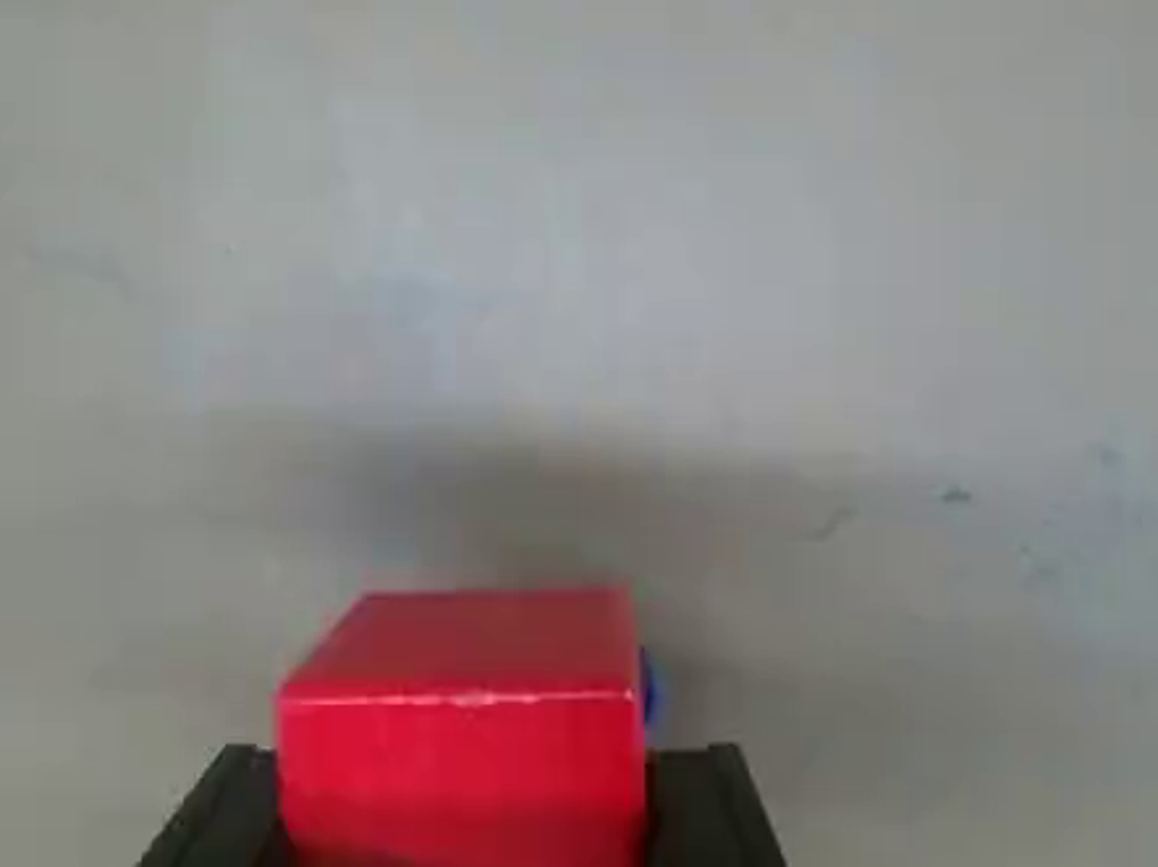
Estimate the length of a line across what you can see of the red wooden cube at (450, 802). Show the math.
True size ≈ 4.6 cm
Edge pixels: (279, 805), (646, 799)
Size in the image = sqrt((646 - 279)^2 + (805 - 799)^2) = 367 px
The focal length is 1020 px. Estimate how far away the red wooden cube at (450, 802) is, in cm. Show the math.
Distance = focal length * true size / size in the image = 1020 * 4.6 / 367 = 12.8 cm
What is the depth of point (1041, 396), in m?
0.259
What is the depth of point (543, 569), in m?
0.267
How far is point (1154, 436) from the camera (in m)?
0.260
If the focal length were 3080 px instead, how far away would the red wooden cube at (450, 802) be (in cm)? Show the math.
Distance = focal length * true size / size in the image = 3080 * 4.6 / 367 = 38.6 cm
